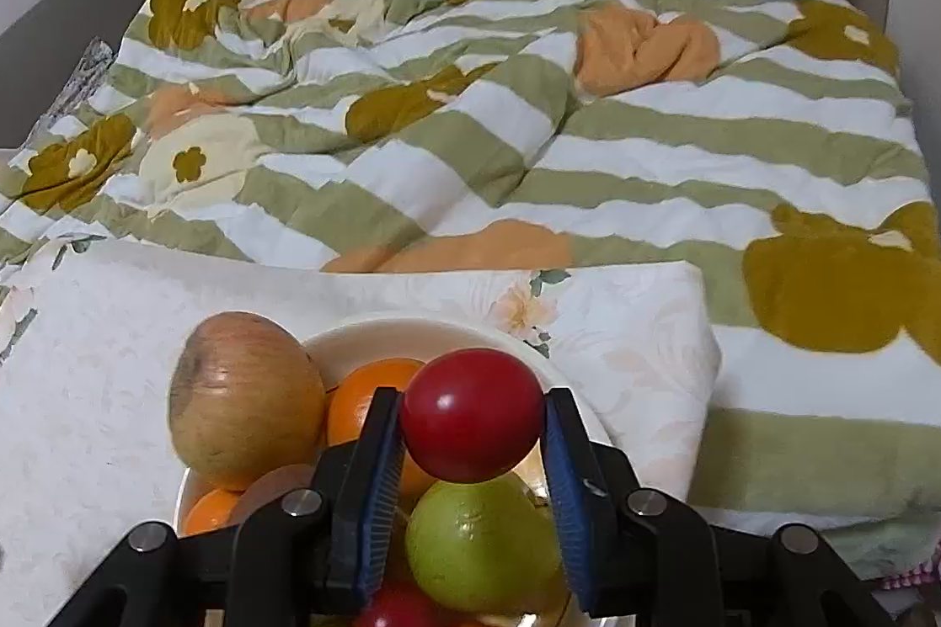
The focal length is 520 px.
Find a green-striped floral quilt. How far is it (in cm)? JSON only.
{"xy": [456, 104], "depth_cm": 59.2}
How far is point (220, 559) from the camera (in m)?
0.067
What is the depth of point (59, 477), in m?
0.260
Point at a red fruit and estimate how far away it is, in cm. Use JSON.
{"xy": [474, 408], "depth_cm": 10.3}
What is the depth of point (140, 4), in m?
1.306
